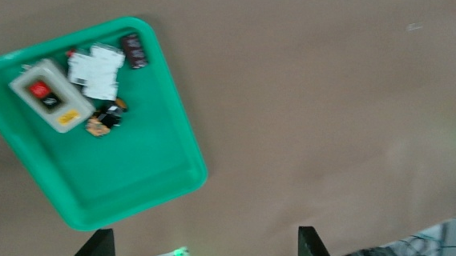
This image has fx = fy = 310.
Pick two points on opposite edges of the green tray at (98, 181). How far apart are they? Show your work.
Real span ≈ 26.5 cm
Opposite edges: (16, 154), (177, 92)
Span in pixels = √((177 − 16)² + (154 − 92)²) = 173 px
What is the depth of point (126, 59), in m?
0.48
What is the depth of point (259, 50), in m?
0.54
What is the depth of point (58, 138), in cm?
50.8
